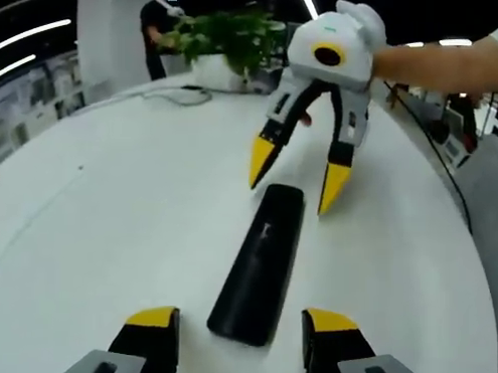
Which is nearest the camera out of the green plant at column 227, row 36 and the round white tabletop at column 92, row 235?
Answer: round white tabletop
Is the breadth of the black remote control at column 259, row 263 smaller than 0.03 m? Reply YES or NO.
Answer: NO
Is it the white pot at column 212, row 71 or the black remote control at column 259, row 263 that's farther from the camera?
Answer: white pot
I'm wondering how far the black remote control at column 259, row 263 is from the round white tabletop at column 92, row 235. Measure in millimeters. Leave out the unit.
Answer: 166
